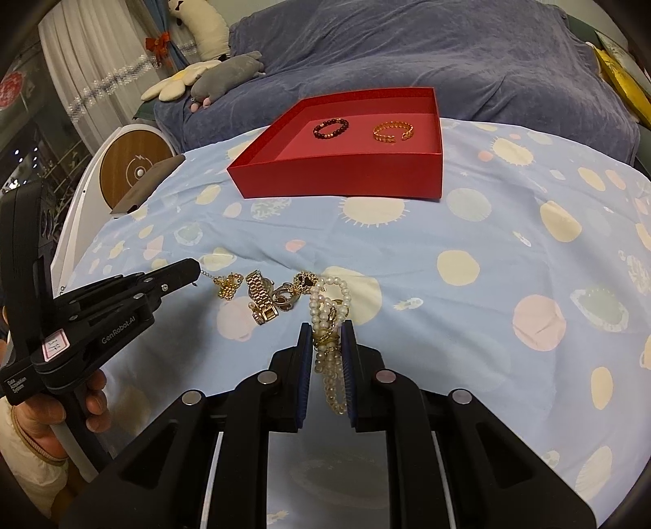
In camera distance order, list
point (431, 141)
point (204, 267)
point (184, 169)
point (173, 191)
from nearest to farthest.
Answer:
point (204, 267) < point (431, 141) < point (173, 191) < point (184, 169)

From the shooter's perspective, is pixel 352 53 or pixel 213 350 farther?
pixel 352 53

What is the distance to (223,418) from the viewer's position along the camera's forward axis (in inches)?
2.45

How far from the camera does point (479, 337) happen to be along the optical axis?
5.38 inches

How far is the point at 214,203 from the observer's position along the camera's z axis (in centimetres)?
32.0

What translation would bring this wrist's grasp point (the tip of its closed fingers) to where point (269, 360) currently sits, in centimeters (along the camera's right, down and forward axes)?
(-4.1, 3.2, 3.7)

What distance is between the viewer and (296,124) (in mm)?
390

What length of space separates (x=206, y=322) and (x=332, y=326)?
0.134 metres

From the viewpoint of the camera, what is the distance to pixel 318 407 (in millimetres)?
139

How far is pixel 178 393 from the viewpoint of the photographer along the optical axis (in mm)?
161

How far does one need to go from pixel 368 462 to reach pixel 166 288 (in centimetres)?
17.3

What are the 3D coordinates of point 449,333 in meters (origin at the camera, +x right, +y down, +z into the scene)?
(0.080, 0.045, 0.145)

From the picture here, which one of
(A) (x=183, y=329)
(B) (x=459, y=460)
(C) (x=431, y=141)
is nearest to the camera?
(B) (x=459, y=460)

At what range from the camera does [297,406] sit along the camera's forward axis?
0.066 m

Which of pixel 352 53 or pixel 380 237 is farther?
pixel 352 53

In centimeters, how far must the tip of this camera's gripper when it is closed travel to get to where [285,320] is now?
6.4

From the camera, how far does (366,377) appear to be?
0.260 feet

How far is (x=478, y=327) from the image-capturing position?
0.141 metres

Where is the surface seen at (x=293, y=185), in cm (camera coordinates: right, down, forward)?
(-3.6, -8.6, 26.2)

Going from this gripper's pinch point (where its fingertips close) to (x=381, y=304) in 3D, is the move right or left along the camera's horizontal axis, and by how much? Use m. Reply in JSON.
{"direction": "right", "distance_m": 0.038}

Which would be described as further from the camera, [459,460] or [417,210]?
[417,210]

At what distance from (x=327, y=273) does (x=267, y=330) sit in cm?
6.4

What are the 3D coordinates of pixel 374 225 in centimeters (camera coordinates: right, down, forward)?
(4.3, -3.4, 21.8)

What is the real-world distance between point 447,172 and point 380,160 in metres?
0.095

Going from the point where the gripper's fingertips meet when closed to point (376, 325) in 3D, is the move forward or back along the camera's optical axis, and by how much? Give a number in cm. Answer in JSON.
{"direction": "forward", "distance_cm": 3.3}

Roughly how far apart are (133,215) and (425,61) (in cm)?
98.4

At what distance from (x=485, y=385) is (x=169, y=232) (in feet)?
1.301
